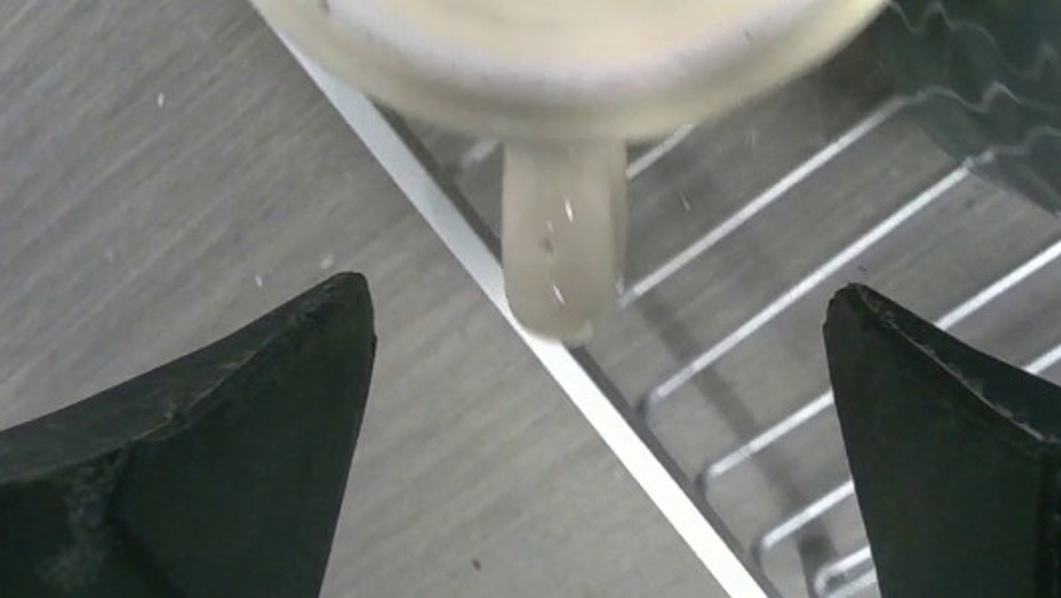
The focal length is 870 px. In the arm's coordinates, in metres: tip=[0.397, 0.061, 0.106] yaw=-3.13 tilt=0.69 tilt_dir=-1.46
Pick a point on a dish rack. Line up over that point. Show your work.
Dish rack: at (692, 384)
Where the gripper would land: (597, 304)
Gap right in the image ≈ 0.018 m
Gap up in the image ≈ -0.053 m
Image right, in the arm's axes = (cos(yaw), sin(yaw)) = (cos(-3.13), sin(-3.13)) = (-1.000, -0.012)
Image up, in the arm's axes = (-sin(yaw), cos(yaw)) = (0.012, -1.000)
Move = gap right × image right + gap up × image up = 0.018 × (-1.000, -0.012) + (-0.053) × (0.012, -1.000) = (-0.019, 0.053) m
Target = tip + move = (0.397, 0.061) + (-0.019, 0.053) = (0.378, 0.114) m
Length of the move = √((-0.019)² + 0.053²) = 0.056 m
Already lined up (within 0.02 m)? 0.056 ≥ 0.02, so no
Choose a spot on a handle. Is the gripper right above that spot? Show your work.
Handle: at (564, 177)
Where the gripper would land: (597, 304)
Gap right in the image ≈ -0.001 m
Gap up in the image ≈ 0.027 m
Image right, in the arm's axes = (cos(yaw), sin(yaw)) = (cos(-3.13), sin(-3.13)) = (-1.000, -0.012)
Image up, in the arm's axes = (-sin(yaw), cos(yaw)) = (0.012, -1.000)
Move = gap right × image right + gap up × image up = -0.001 × (-1.000, -0.012) + 0.027 × (0.012, -1.000) = (0.001, -0.027) m
Target = tip + move = (0.397, 0.061) + (0.001, -0.027) = (0.398, 0.034) m
Length of the move = √(0.001² + (-0.027)²) = 0.027 m
Lined up (within 0.02 m)? 0.027 ≥ 0.02, so no
